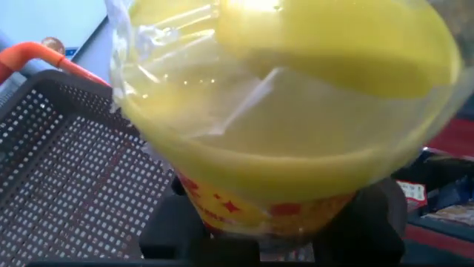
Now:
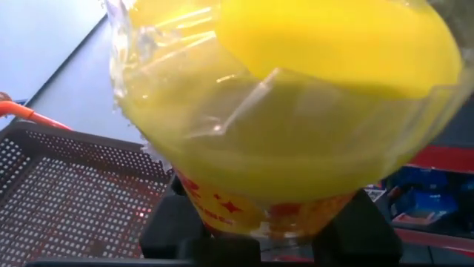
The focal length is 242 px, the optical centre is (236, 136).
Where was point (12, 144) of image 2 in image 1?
[40, 97]
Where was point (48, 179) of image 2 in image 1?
[82, 144]
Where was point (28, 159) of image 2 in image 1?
[61, 116]
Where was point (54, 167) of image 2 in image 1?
[89, 131]
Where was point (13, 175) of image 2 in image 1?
[44, 135]
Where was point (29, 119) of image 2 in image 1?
[58, 66]
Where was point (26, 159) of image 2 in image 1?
[58, 117]
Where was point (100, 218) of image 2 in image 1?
[139, 204]
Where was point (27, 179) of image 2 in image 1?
[59, 142]
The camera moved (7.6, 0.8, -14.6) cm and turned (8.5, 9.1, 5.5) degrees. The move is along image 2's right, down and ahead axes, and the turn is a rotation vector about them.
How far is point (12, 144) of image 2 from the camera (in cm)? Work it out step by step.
In image 1: (40, 97)
Lens distortion: too large to triangulate
Estimated depth ≈ 47.9 cm
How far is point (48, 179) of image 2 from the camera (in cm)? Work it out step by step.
In image 1: (82, 144)
Lens distortion: small
Without the rotation = (82, 144) rotated by (-8.5, -9.1, -5.5) degrees = (21, 203)
Disparity in x = 21 - 48 = -27 px
Pixels from centre = 21 - 236 = -215 px
Depth = (focal length * move right - pixels from centre * move ahead) / disparity = (242 * 7.6 - (-215) * (-14.6)) / (-27) = (1839.2 - 3139) / (-27) = -1299.8 / (-27) = 48.1 cm
